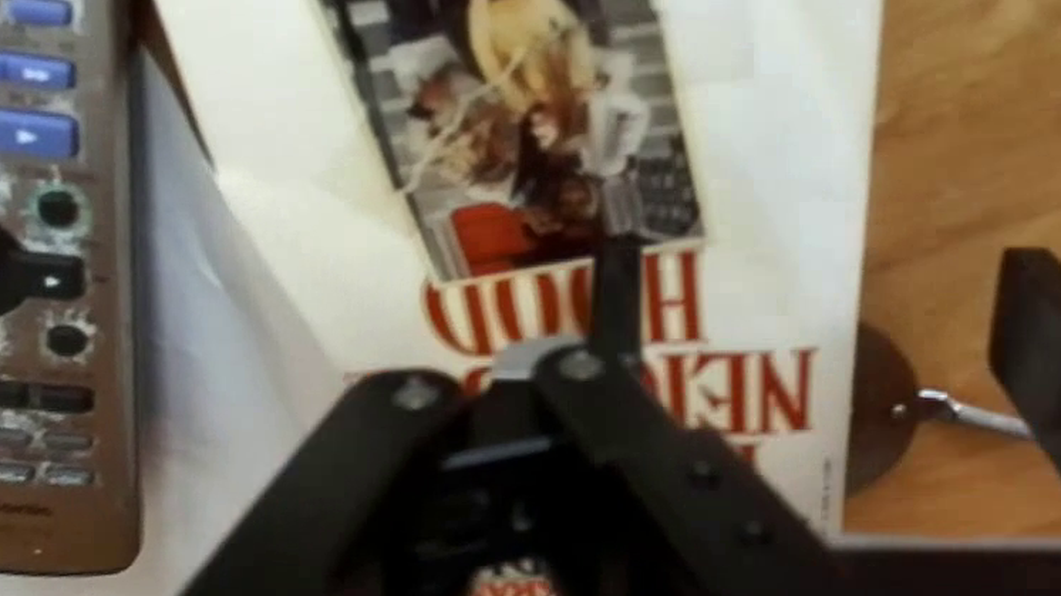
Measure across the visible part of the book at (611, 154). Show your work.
Real span ≈ 10.6 cm
Endpoints: (196, 122), (868, 175)
Apparent span = √((868 − 196)² + (175 − 122)²) = 674 px
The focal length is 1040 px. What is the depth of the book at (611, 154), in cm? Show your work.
Depth = focal length × real span / apparent span = 1040 × 10.6 / 674 = 16.4 cm
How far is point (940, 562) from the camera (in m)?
0.094
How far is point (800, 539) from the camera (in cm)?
8.8
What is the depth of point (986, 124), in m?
0.187
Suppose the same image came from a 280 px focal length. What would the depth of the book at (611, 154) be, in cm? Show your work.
Depth = focal length × real span / apparent span = 280 × 10.6 / 674 = 4.4 cm
